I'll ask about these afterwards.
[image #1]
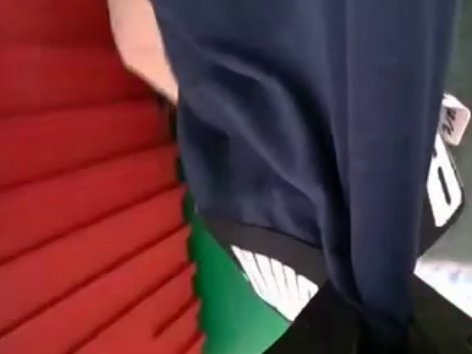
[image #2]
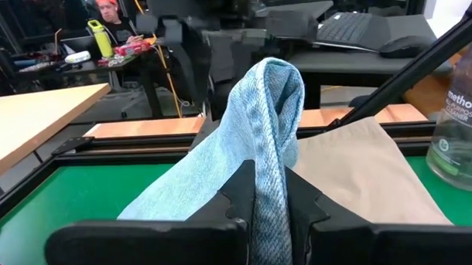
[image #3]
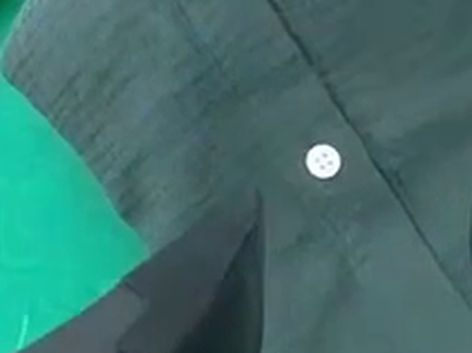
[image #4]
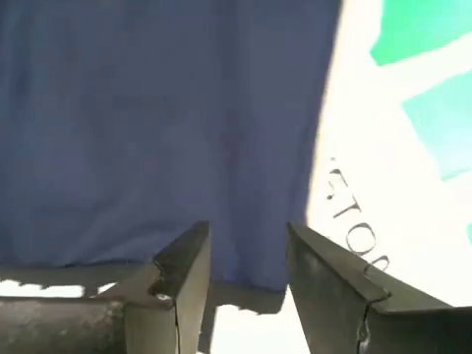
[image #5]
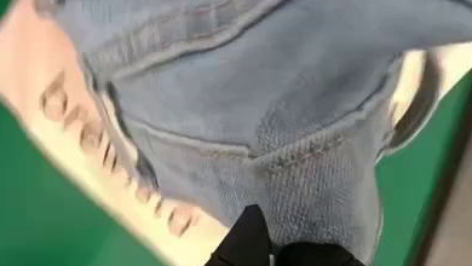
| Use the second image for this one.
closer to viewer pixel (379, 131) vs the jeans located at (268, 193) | the jeans located at (268, 193) |
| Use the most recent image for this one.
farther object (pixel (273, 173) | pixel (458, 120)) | pixel (458, 120) |
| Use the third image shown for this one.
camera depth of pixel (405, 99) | 0.24 m |
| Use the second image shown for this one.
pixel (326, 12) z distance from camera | 0.94 m |
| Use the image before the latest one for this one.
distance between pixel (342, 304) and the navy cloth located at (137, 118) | 0.12 m |
